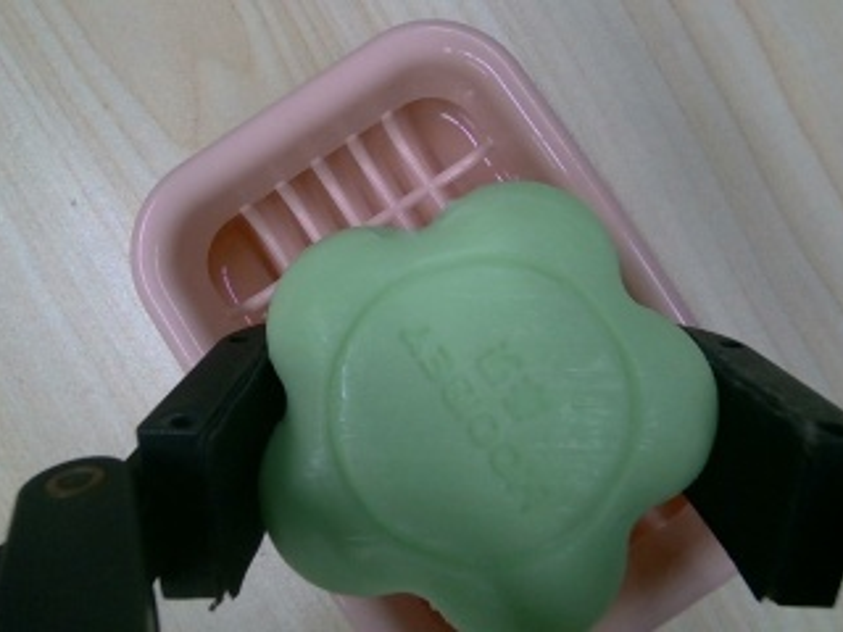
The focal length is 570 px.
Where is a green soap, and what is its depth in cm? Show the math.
Pixel: (501, 398)
Edge pixels: (288, 408), (715, 408)
Span in pixels = 715 - 288 = 427 px
True span: about 5.6 cm
Distance from the camera = focal length * true span / span in pixels = 570 * 5.6 / 427 = 7.5 cm
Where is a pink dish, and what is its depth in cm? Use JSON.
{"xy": [425, 122], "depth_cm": 11.9}
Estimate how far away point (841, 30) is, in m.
0.138
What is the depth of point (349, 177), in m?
0.121
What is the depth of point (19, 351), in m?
0.141
